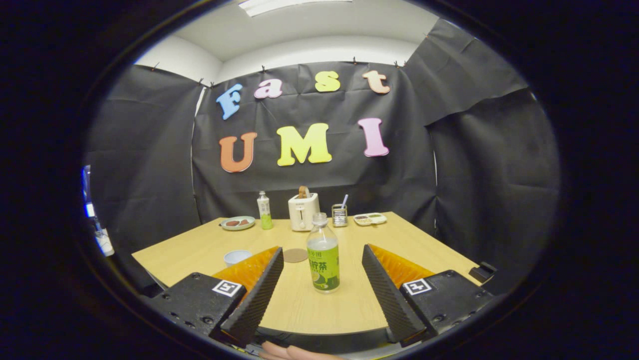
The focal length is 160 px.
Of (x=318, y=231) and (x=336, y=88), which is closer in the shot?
(x=318, y=231)

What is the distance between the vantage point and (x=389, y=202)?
97.1cm

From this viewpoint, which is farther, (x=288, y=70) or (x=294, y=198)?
(x=288, y=70)

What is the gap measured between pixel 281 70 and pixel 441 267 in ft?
5.34

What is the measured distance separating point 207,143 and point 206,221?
26.71 inches

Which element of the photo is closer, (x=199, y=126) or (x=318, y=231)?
(x=318, y=231)

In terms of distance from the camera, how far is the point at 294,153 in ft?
3.23

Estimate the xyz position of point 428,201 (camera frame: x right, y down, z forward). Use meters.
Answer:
(0.719, 0.142, 0.931)

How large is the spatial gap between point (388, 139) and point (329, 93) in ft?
1.84

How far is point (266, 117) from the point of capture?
38.44 inches

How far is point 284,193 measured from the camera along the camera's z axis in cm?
97.4

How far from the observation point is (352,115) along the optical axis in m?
0.98

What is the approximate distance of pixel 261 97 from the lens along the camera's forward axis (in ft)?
3.17

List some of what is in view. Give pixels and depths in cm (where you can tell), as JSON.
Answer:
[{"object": "tray", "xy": [370, 219], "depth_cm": 74.3}, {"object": "plate", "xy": [237, 223], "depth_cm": 75.8}, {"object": "small holder", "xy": [340, 215], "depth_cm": 74.3}, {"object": "bottle", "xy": [323, 253], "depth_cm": 26.1}, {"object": "table", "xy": [299, 305]}, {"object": "toaster", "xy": [304, 211], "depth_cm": 68.3}]

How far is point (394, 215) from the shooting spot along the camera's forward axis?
0.81 m

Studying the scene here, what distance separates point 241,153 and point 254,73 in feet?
2.81

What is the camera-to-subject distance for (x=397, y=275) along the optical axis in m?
0.09

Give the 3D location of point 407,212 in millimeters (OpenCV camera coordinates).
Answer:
(556, 226, 958)
